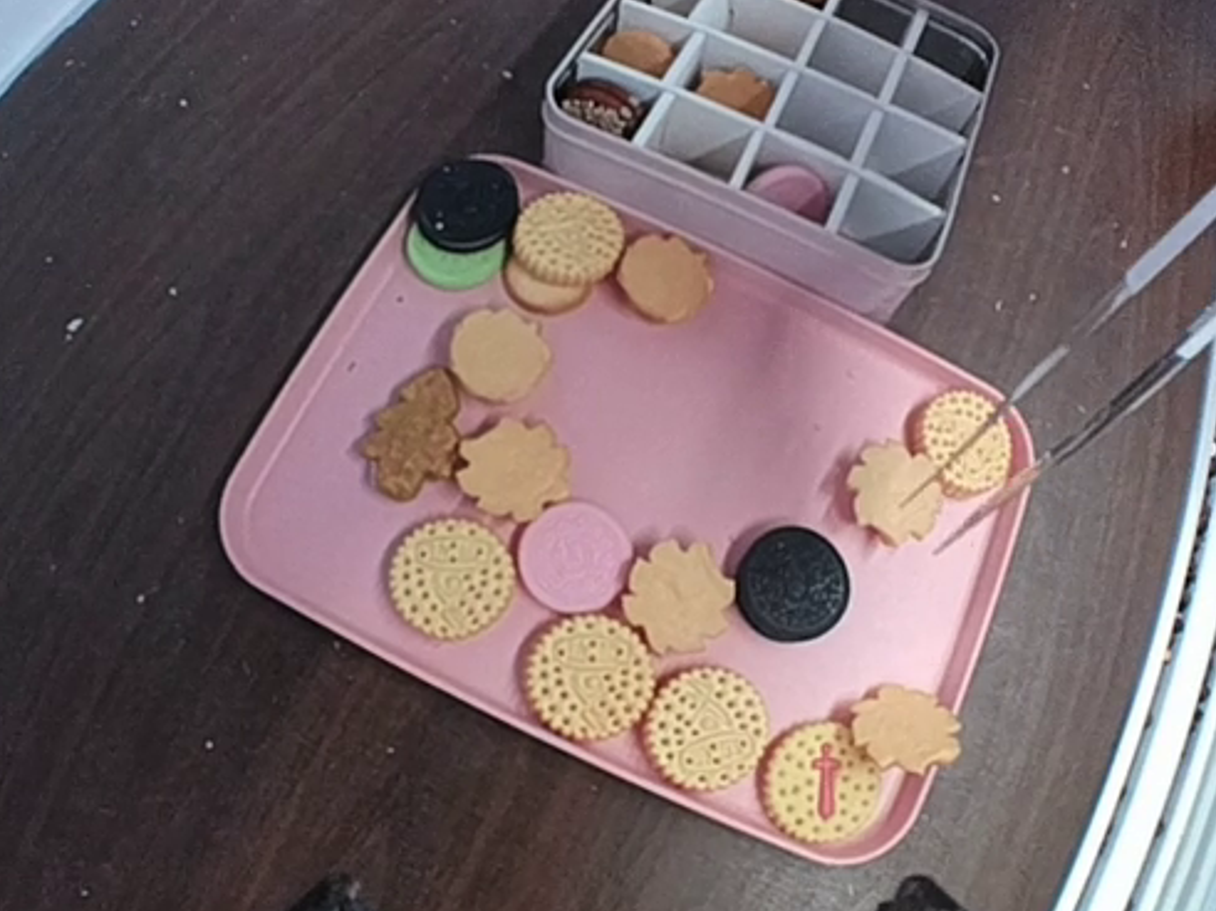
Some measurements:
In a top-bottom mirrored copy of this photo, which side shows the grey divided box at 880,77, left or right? right
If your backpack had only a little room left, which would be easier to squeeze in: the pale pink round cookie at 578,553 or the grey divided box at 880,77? the pale pink round cookie
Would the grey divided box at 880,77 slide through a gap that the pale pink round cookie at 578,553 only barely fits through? no
